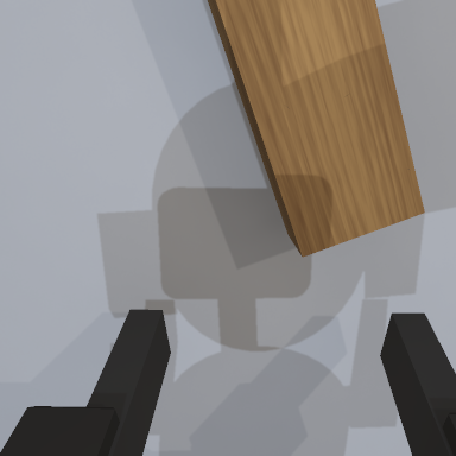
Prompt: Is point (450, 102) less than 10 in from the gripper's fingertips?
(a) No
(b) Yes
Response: (b) Yes

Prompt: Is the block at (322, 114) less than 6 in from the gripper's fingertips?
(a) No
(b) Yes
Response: (b) Yes

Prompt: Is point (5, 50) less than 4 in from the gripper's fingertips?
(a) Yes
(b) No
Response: (b) No

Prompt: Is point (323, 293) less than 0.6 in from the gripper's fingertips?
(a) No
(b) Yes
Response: (a) No

